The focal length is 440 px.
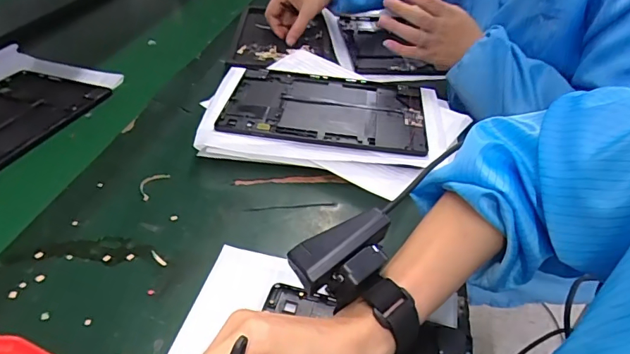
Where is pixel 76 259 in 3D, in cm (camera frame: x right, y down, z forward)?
(-19.9, 6.8, 37.3)

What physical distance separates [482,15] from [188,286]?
22.30 inches

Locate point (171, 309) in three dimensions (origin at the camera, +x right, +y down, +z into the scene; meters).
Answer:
(-0.109, 0.101, 0.341)

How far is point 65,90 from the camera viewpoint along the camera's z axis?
59.9 centimetres

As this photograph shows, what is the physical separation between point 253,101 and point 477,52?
1.002 ft

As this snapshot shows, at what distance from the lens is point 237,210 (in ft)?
1.418

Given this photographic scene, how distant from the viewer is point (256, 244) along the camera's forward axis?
393mm

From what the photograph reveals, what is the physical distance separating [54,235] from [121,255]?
65 millimetres

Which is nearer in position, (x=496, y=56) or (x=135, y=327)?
(x=135, y=327)

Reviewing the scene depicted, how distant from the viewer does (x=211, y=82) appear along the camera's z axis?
0.620 m

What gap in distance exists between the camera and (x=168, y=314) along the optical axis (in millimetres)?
339

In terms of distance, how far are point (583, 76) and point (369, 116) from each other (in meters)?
0.260

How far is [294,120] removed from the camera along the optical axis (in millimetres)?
509

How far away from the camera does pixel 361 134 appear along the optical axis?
497mm

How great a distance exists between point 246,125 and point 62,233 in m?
0.211

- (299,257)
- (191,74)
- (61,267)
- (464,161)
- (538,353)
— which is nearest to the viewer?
(299,257)

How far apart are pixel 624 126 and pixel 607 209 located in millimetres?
51

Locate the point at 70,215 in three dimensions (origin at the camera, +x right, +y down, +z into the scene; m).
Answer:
(-0.223, 0.035, 0.406)

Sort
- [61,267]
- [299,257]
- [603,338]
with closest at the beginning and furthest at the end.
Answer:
[603,338] → [299,257] → [61,267]

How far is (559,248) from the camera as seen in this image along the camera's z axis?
0.272m

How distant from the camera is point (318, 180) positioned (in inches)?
18.78

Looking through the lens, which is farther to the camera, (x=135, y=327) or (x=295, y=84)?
(x=295, y=84)

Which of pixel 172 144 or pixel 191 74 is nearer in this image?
pixel 172 144
